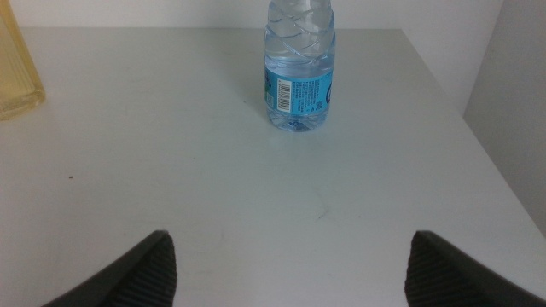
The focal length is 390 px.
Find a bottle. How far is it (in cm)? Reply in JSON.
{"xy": [300, 33], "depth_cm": 32.1}
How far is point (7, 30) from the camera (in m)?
0.38
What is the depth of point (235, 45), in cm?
54.5
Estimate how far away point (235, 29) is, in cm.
59.4
